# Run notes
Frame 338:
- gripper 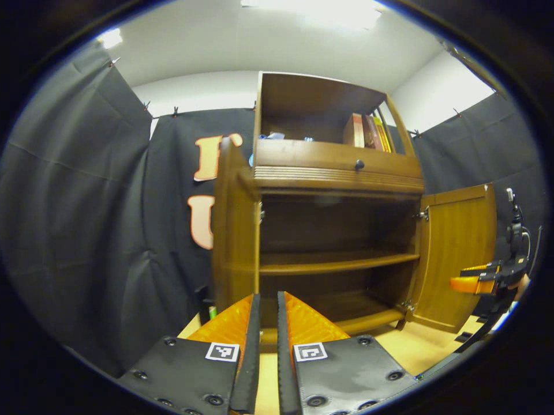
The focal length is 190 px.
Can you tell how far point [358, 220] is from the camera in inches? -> About 32.2 inches from the camera.
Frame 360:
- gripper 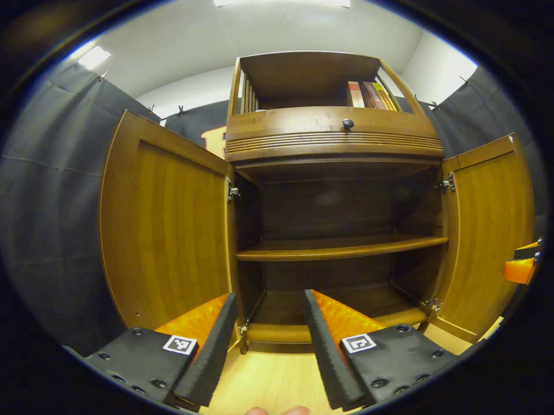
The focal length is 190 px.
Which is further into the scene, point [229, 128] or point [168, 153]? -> Point [229, 128], I'd say.
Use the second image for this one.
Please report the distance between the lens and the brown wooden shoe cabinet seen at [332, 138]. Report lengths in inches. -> 14.7 inches, roughly.
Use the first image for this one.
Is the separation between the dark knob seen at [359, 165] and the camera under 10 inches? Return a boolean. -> False
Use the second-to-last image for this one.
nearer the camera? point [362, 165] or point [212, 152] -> The nearer one is point [362, 165].
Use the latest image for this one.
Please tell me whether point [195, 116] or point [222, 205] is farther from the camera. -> I'd go with point [195, 116].
